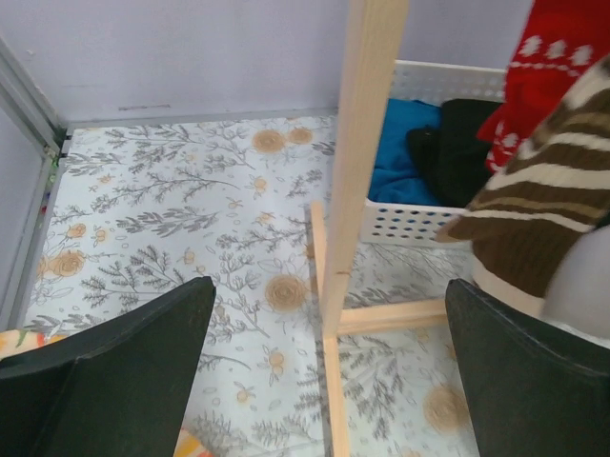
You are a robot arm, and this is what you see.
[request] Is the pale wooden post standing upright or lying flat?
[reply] Standing upright
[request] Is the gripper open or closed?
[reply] The gripper is open, with its two dark fingers spread wide apart.
[request] In this wrist-cam shot, is the post located at [362, 143] on the left or the right side of the fingers?
[reply] In the photo, the post located at [362, 143] is found to the right of the gripper.
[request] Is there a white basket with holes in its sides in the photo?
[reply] Yes, a white basket with holes in its sides is in the background.
[request] Robot, how far forward along the gripper's axis is the post located at [362, 143] from your fingertips?
[reply] For the fingertips to be even with the post located at [362, 143], the arm must advance 4.3 centimeters.
